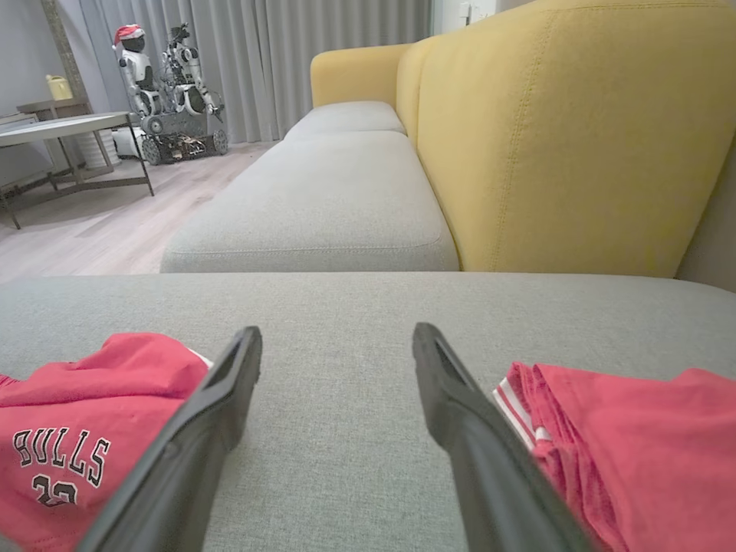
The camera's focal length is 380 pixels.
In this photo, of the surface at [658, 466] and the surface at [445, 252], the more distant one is the surface at [445, 252].
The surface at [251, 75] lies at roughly 345.7 cm from the camera.
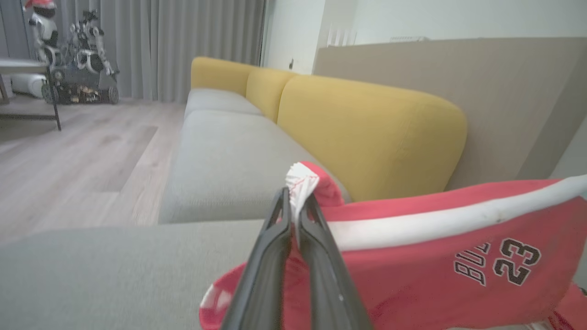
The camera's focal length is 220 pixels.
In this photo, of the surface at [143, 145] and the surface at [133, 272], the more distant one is the surface at [143, 145].
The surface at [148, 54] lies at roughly 291.1 cm from the camera.
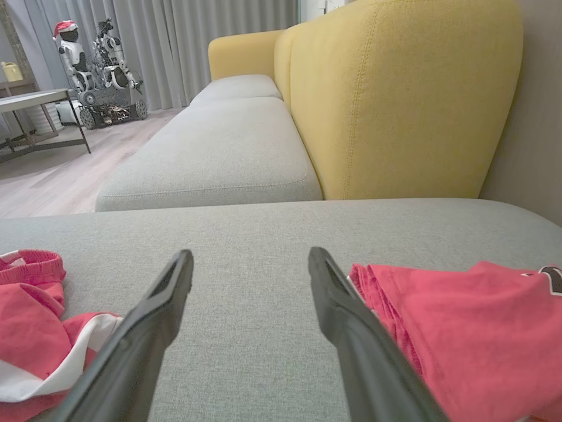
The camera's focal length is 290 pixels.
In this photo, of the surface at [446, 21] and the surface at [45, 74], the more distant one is the surface at [45, 74].
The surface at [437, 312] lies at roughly 22.8 cm from the camera.
